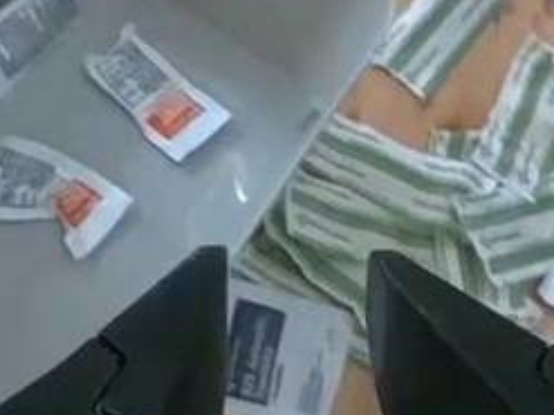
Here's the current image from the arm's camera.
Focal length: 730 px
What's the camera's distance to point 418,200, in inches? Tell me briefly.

The range from the camera to point 418,200 is 12.4 in.

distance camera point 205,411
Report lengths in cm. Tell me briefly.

The camera is separated from point 205,411 by 8.2 cm.

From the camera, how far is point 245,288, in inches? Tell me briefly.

Point 245,288 lies at roughly 11.2 in from the camera.

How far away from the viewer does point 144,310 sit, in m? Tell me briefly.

Measured from the camera, point 144,310 is 0.083 m away.

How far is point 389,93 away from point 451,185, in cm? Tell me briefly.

Measured in 3D, the distance from point 389,93 to point 451,185 is 5.2 cm.

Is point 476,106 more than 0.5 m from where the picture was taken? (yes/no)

No.

